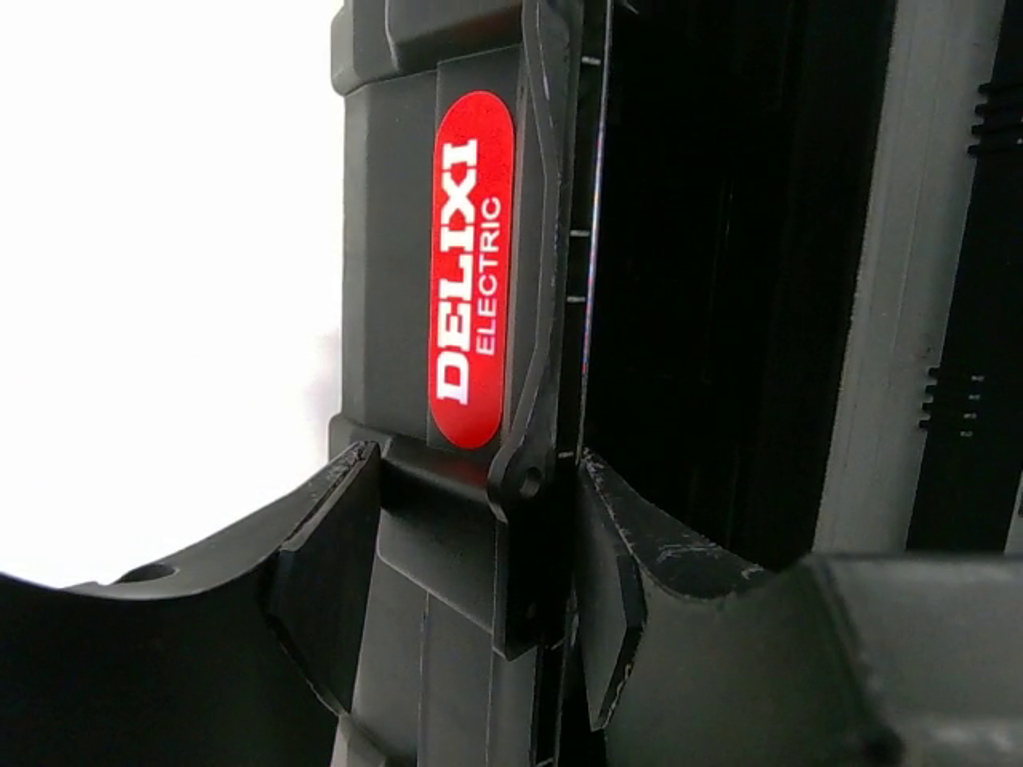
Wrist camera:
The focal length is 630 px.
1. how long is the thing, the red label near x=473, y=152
Maybe 7.6 cm.
